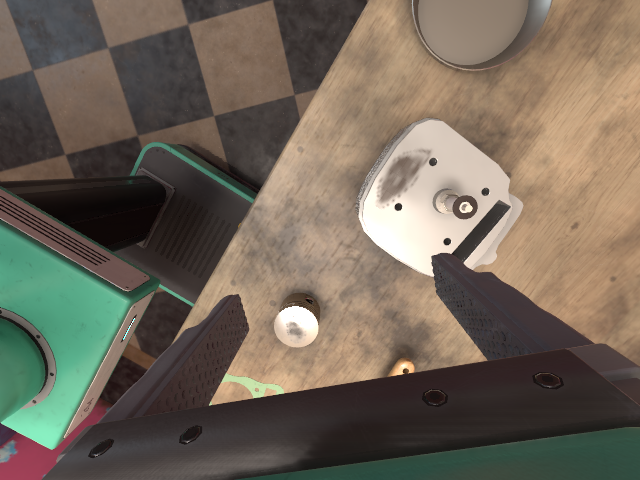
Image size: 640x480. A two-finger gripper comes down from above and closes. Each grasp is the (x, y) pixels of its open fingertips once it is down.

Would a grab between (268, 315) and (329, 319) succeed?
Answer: Yes

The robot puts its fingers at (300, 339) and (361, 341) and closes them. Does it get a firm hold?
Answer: No

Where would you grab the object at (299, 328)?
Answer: [[270, 309], [327, 323]]

